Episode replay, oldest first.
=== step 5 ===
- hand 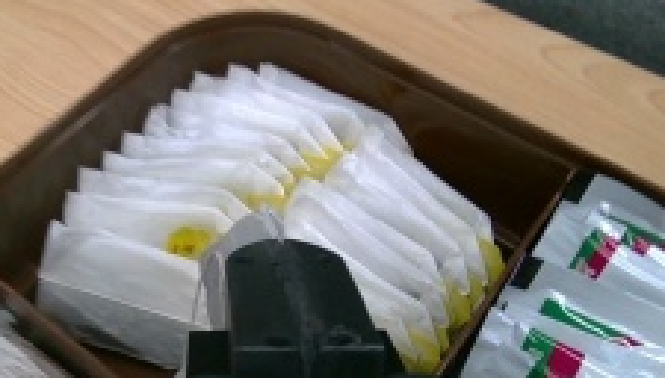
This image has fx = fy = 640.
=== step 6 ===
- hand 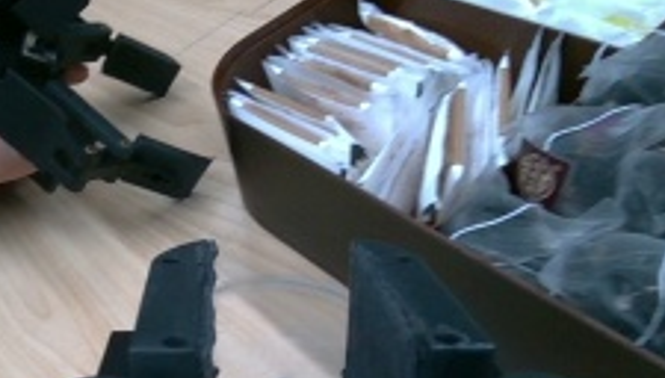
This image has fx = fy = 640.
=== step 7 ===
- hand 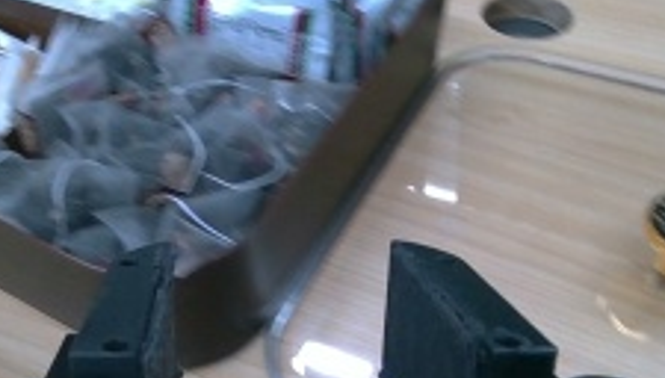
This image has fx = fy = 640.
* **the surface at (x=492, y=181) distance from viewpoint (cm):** 30.9
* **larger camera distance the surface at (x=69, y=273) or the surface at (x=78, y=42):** surface at (x=78, y=42)
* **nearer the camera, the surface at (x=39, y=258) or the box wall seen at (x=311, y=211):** surface at (x=39, y=258)
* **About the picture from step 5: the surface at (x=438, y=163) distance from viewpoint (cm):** 22.6
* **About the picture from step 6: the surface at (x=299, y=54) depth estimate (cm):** 29.8
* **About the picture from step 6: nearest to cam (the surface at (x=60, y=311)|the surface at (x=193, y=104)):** surface at (x=60, y=311)
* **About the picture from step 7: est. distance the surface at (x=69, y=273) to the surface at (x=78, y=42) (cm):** 12.2
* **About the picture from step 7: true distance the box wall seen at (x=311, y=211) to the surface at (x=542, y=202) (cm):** 11.0
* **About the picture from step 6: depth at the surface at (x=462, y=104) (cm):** 25.8
